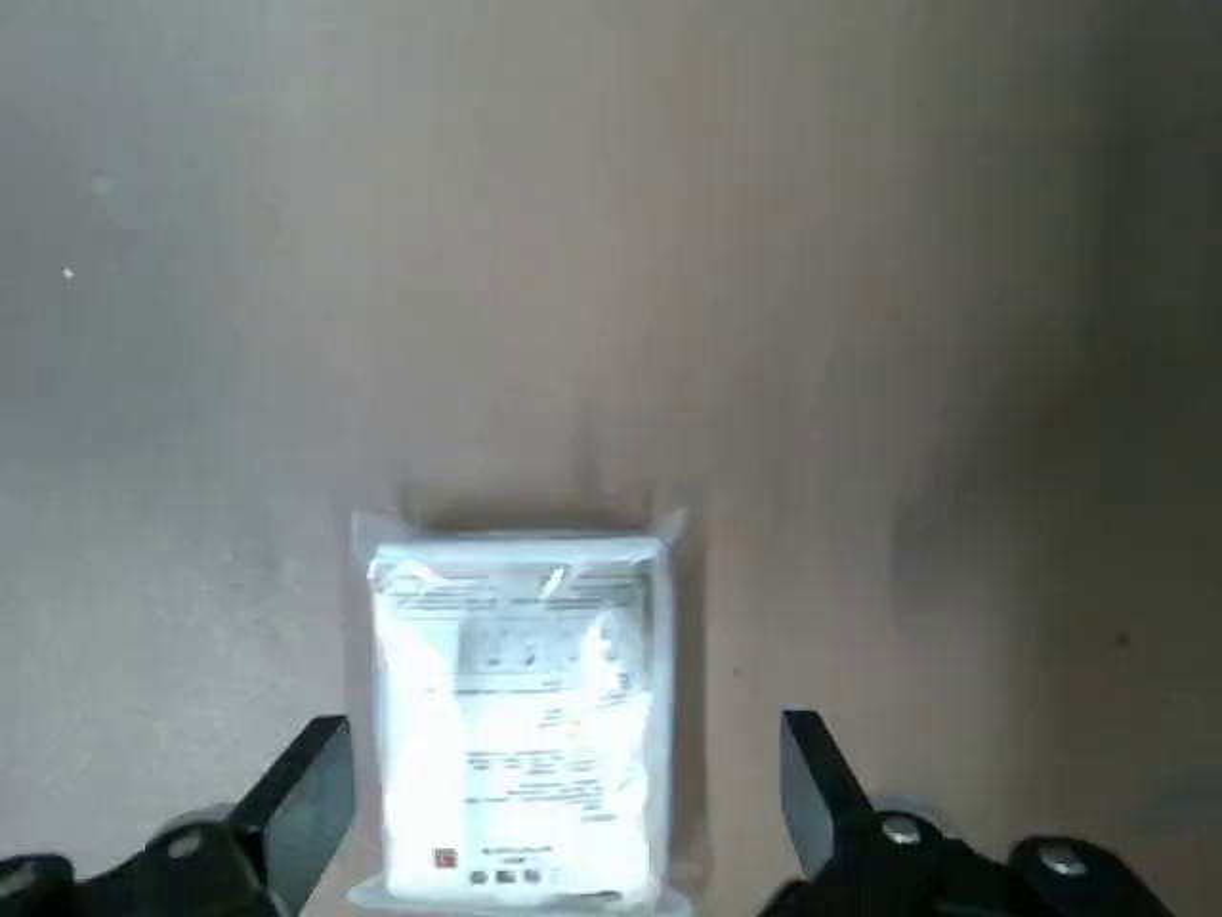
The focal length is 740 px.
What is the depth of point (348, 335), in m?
0.20
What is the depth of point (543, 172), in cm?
19.0
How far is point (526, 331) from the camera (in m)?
0.19
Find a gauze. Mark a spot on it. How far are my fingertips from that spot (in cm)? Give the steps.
Where the fingertips would meet: pixel (573, 721), depth ≈ 15.6 cm
Gauze: pixel (520, 717), depth ≈ 19.2 cm
Ahead = object depth - fingertip depth = 19.2 - 15.6 = 3.6 cm
Right of the fingertips ≈ -1.6 cm
Down from the fingertips ≈ 1.2 cm
Straight-line distance = sqrt(ahead^2 + right^2 + down^2) = sqrt(3.6^2 + (-1.6)^2 + 1.2^2) = 4.1 cm
